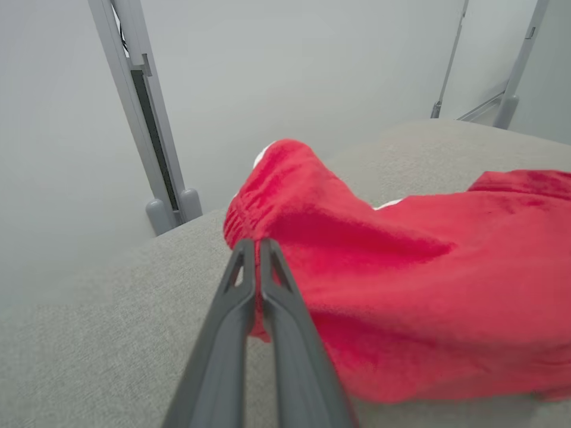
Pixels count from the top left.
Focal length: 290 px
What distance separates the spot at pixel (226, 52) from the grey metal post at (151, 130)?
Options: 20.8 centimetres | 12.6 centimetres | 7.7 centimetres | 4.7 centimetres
20.8 centimetres

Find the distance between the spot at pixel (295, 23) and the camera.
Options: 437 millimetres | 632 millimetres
632 millimetres

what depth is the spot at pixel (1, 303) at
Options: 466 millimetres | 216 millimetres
466 millimetres

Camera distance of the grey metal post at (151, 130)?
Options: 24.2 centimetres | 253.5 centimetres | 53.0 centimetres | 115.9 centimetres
53.0 centimetres

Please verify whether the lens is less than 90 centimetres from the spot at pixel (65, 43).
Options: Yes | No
Yes

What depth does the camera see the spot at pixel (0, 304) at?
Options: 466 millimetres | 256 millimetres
466 millimetres

